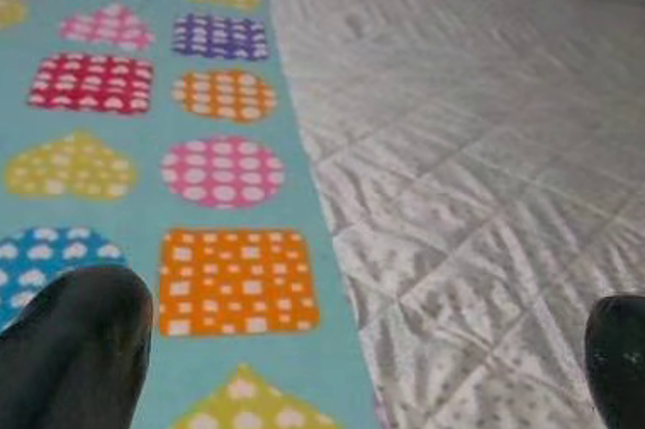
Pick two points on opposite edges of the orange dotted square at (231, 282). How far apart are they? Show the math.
Physical size ≈ 13.1 cm
Endpoints: (160, 282), (313, 282)
Size in pixels = 313 − 160 = 153 px
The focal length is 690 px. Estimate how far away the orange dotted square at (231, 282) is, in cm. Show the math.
Depth = focal length × physical size ÷ size in pixels = 690 × 13.1 ÷ 153 = 59.1 cm
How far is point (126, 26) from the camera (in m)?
0.932
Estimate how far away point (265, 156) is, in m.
0.754
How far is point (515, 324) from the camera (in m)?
0.607
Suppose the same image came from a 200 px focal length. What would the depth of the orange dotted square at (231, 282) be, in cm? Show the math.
Depth = focal length × physical size ÷ size in pixels = 200 × 13.1 ÷ 153 = 17.1 cm
